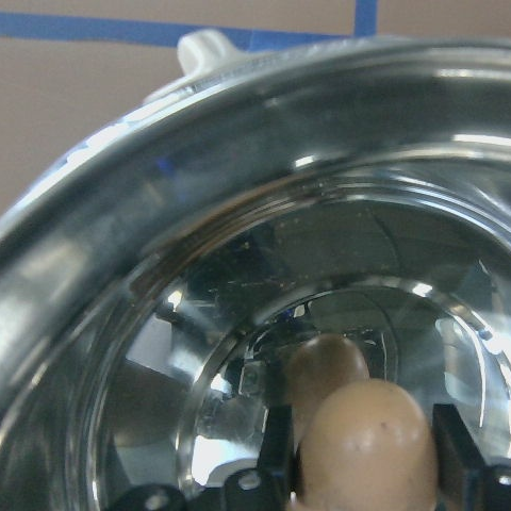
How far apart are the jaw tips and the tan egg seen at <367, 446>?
0.02 m
